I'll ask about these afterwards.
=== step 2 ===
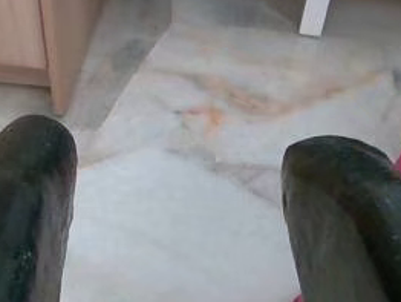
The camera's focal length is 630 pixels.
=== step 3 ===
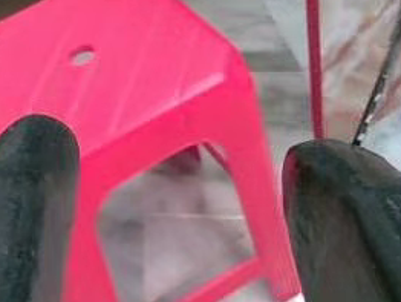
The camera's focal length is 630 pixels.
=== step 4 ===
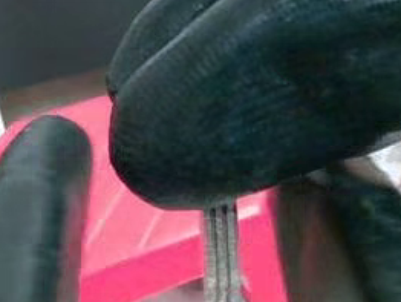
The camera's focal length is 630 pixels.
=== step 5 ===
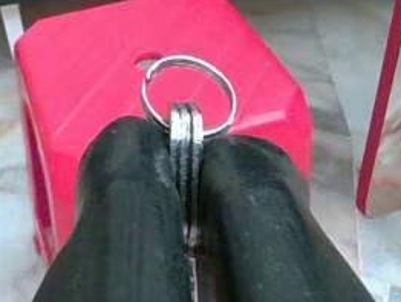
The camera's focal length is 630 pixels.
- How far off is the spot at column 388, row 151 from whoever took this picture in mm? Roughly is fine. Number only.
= 714
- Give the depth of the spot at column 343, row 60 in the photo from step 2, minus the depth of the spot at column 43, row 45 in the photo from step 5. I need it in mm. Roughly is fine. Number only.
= 363
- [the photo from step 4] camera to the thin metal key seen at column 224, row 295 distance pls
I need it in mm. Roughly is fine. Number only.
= 102
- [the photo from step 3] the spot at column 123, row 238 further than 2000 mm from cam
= No.
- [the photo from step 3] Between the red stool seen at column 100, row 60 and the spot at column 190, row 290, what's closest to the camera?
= red stool seen at column 100, row 60
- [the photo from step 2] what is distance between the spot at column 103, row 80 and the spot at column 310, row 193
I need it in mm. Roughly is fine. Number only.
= 894
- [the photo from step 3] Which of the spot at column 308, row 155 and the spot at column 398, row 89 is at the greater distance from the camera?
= spot at column 398, row 89
